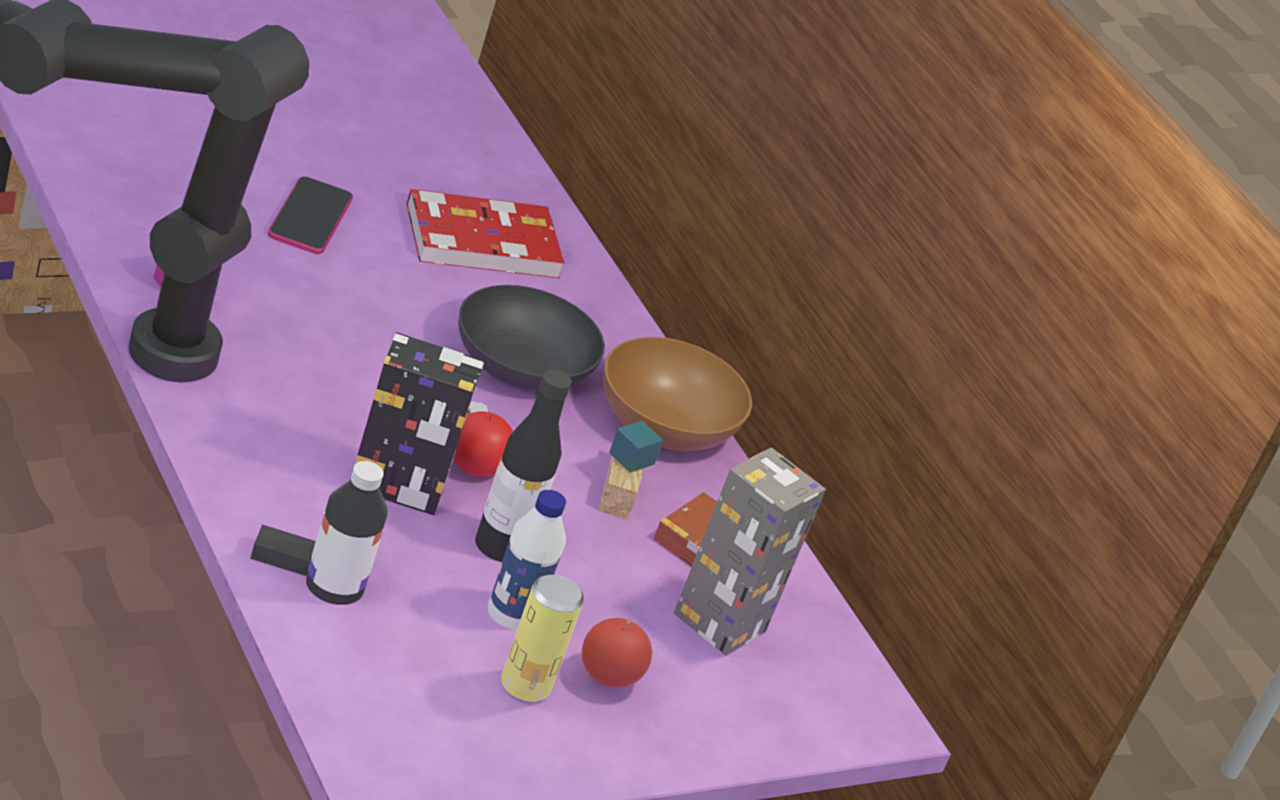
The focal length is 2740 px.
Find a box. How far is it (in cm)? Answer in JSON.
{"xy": [748, 550], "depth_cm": 286.3}
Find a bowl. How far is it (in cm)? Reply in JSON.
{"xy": [676, 392], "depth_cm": 327.2}
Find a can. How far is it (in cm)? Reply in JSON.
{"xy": [542, 638], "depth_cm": 273.1}
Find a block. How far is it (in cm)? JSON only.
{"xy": [636, 446], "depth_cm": 305.0}
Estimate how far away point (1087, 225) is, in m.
2.994
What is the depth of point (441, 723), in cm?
272.6
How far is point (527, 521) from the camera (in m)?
2.809
